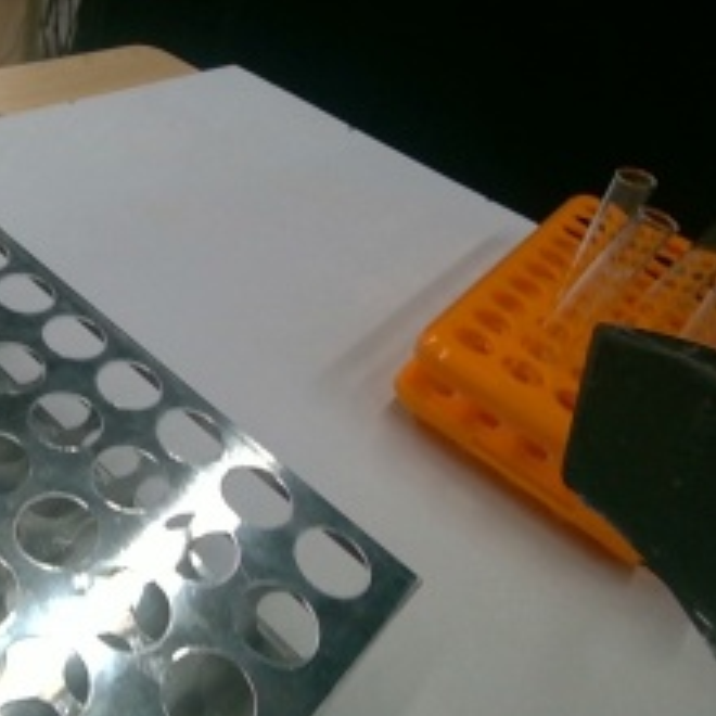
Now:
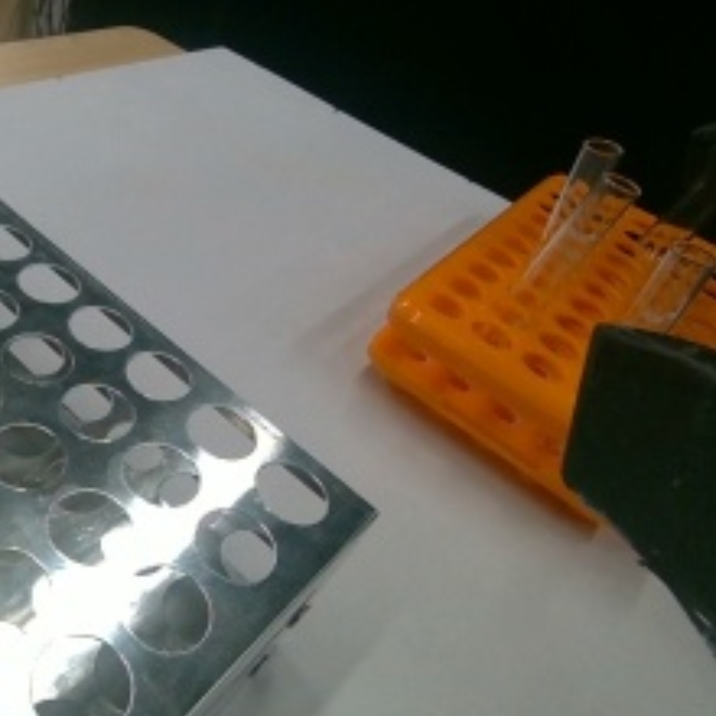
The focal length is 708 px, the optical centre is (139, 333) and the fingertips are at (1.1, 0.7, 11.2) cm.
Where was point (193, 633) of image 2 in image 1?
out of view
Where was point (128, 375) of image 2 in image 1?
[158, 435]
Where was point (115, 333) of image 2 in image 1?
[144, 389]
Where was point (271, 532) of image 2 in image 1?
[312, 604]
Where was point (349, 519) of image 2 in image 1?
[392, 589]
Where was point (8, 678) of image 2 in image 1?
out of view
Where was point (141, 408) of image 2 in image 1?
[173, 471]
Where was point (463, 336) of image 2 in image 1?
[493, 372]
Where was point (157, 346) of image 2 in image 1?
[188, 402]
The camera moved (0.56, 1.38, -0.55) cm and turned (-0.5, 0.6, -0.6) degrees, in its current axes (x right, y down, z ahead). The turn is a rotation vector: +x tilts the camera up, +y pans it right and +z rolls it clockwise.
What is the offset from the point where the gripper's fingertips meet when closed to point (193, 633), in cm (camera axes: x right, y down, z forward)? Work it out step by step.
Same point in image 1: out of view, so can't triangulate
Estimated depth ≈ 14.0 cm
Right of the camera = (x − centre x) × depth ÷ focal length = (193 − 139) × 14.0 ÷ 708 = 1.1 cm
Down from the camera = (y − centre y) × depth ÷ focal length = (633 − 333) × 14.0 ÷ 708 = 5.9 cm
Offset = (right, down, depth) − fingertips = (1.1, 5.9, 14.0) − (1.1, 0.7, 11.2) = (0.0, 5.2, 2.8) cm
Between the fingers? no
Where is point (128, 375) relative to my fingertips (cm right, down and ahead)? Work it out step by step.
Same point in image 1: (158, 435)
Lens distortion: small
Corrected for the turn = (158, 435) rotated by (0.5, -0.6, 0.6) degrees = (150, 429)
Disparity in y = 429 − 375 = 54 px
Pixels from centre = 429 − 333 = 96 px
Depth = (focal length × move down − pixels from centre × move ahead) ÷ disparity = (708 × 1.38 − 96 × (-0.55)) ÷ 54 = (977.04 − (-52.8)) ÷ 54 = 1029.84 ÷ 54 = 19.1 cm
Right of the camera = (x − centre x) × depth ÷ focal length = (128 − 139) × 19.1 ÷ 708 = -0.3 cm
Down from the camera = (y − centre y) × depth ÷ focal length = (375 − 333) × 19.1 ÷ 708 = 1.1 cm
Offset = (right, down, depth) − fingertips = (-0.3, 1.1, 19.1) − (1.1, 0.7, 11.2) = (-1.4, 0.4, 7.9) cm
Between the fingers? no
